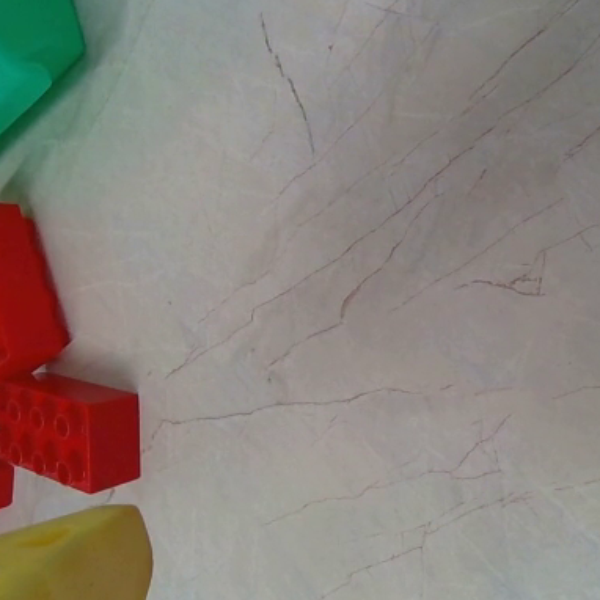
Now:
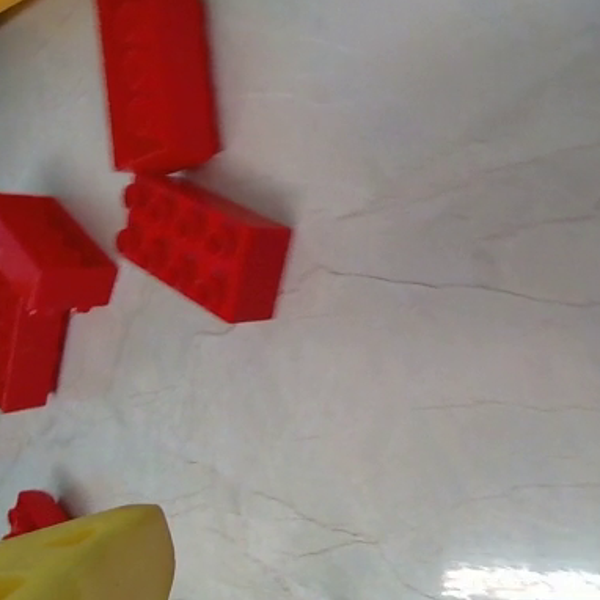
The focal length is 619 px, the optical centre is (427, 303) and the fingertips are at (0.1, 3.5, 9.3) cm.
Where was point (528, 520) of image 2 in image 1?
out of view
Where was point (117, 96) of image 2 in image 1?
out of view
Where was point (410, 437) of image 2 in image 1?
[265, 553]
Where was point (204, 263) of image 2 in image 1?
[59, 446]
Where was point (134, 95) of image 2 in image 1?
out of view
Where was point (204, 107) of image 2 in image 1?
[46, 308]
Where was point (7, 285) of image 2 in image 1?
out of view
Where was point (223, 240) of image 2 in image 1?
[67, 422]
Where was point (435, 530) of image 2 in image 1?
out of view
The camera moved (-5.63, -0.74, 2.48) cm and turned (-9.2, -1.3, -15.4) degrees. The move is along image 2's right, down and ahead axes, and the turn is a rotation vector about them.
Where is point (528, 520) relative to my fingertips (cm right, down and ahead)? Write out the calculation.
In image 1: out of view, so can't triangulate
Depth ≈ 15.8 cm
Right of the camera = (x - centre x) · depth / focal length = (528 - 427) · 15.8 / 619 = 2.6 cm
Down from the camera = (y - centre y) · depth / focal length = (520 - 303) · 15.8 / 619 = 5.5 cm
From the fingertips = (right, down, depth) - fingertips = (2.6, 5.5, 15.8) - (0.1, 3.5, 9.3) = (2.5, 2.0, 6.5) cm
Between the fingers? no
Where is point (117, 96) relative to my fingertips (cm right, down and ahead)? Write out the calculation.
In image 1: out of view, so can't triangulate
Depth ≈ 21.0 cm
Right of the camera ≈ -10.7 cm
Down from the camera ≈ -7.1 cm
From the fingertips = (right, down, depth) - fingertips = (-10.7, -7.1, 21.0) - (0.1, 3.5, 9.3) = (-10.8, -10.6, 11.7) cm
Between the fingers? no
